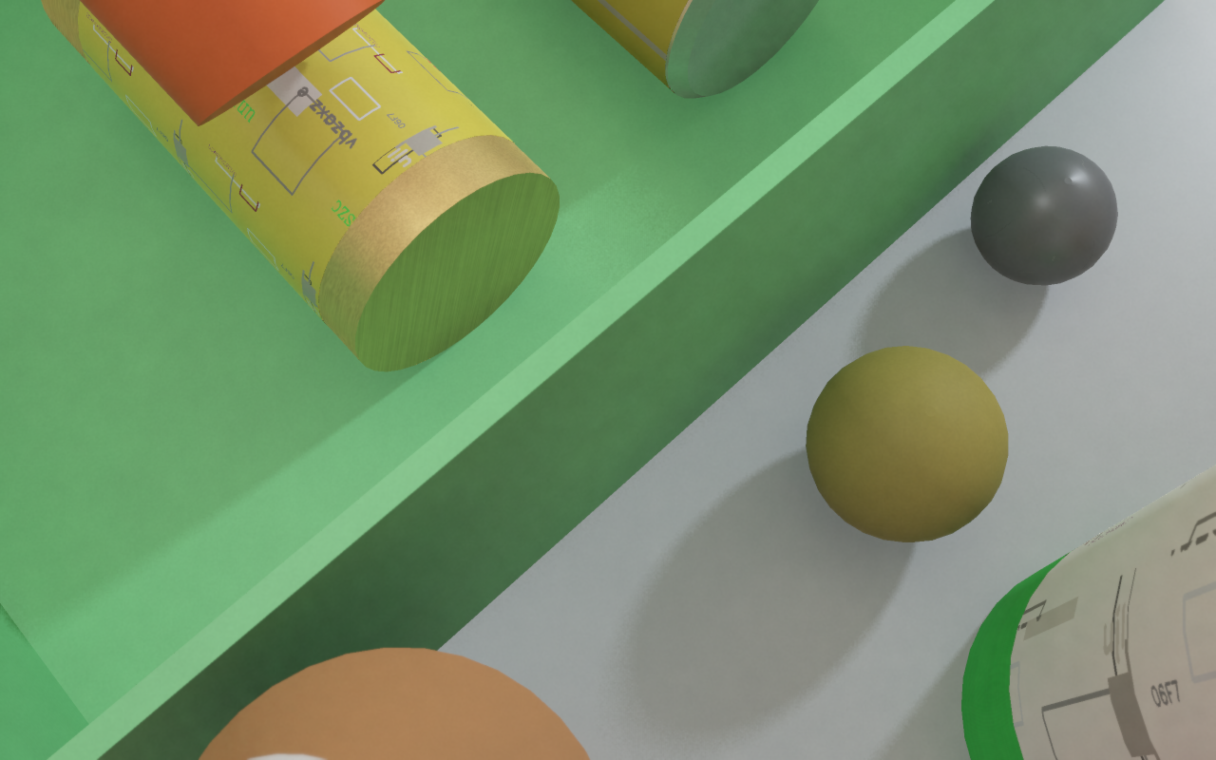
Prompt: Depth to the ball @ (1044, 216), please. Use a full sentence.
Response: The camera sees the ball @ (1044, 216) at a depth of 31.9 cm.

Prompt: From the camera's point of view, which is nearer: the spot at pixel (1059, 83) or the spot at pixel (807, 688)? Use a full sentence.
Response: In the depth comparison of the spot at pixel (1059, 83) and the spot at pixel (807, 688), the closer one is the spot at pixel (807, 688).

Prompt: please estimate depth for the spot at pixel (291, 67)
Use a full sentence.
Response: The z-distance from the camera to the spot at pixel (291, 67) is 28.9 cm.

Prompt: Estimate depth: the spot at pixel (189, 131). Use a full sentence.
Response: From the lens, the spot at pixel (189, 131) is about 30.5 cm away.

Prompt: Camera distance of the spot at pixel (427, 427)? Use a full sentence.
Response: Along the camera's viewing axis, the spot at pixel (427, 427) is 33.3 cm out.

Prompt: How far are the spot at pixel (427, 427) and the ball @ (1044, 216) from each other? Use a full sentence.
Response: The distance of the spot at pixel (427, 427) from the ball @ (1044, 216) is about 18.1 cm.

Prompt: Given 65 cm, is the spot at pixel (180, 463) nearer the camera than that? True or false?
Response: True.

